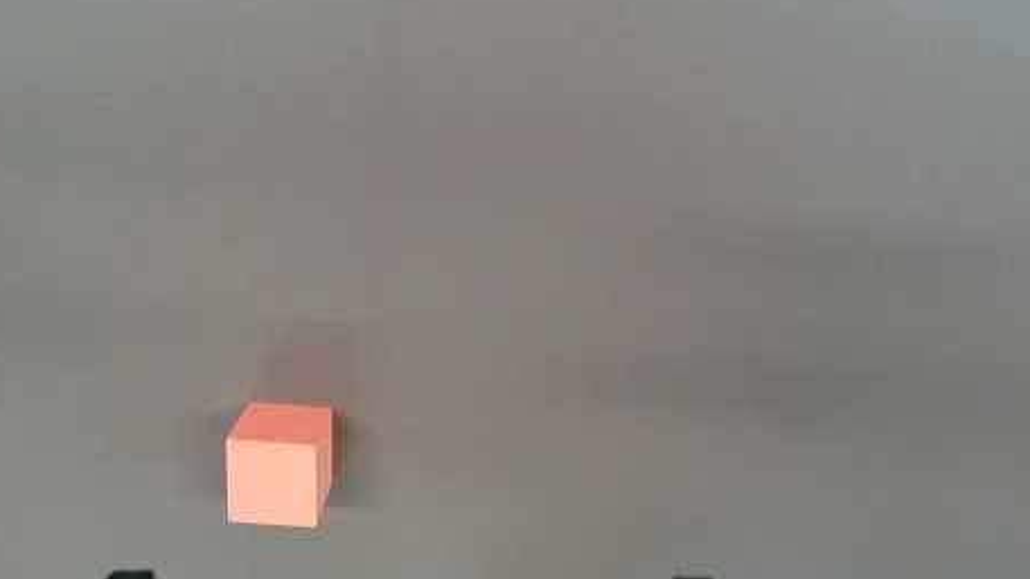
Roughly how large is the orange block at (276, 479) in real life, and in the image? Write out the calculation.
Real span ≈ 8.5 cm
Endpoints: (273, 526), (283, 403)
Span in pixels = √((283 − 273)² + (526 − 403)²) = 123 px
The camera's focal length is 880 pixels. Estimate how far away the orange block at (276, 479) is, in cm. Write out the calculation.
Distance from the camera = focal length × real span ÷ span in pixels = 880 × 8.5 ÷ 123 = 60.8 cm
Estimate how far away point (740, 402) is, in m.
0.625
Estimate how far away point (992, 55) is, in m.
0.548
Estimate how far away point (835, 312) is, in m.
0.603
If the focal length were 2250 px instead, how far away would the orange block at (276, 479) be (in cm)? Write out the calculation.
Distance from the camera = focal length × real span ÷ span in pixels = 2250 × 8.5 ÷ 123 = 155.5 cm
